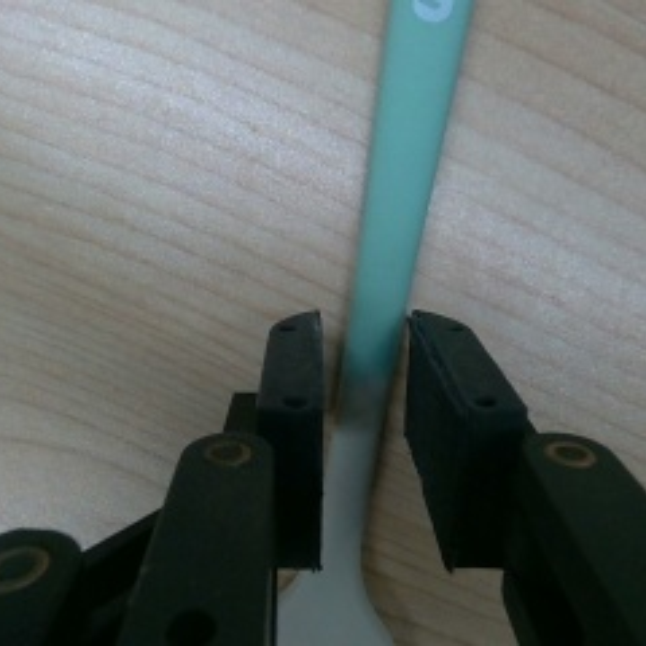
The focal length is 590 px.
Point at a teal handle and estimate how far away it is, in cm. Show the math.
Pixel: (426, 28)
Edge pixels: (366, 184), (429, 198)
Span in pixels = √((429 − 366)² + (198 − 184)²) = 65 px
Physical span ≈ 1.2 cm
Depth = focal length × physical span ÷ span in pixels = 590 × 1.2 ÷ 65 = 10.9 cm
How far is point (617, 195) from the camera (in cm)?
11.3
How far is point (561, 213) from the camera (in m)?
0.11
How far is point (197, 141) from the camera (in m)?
0.11
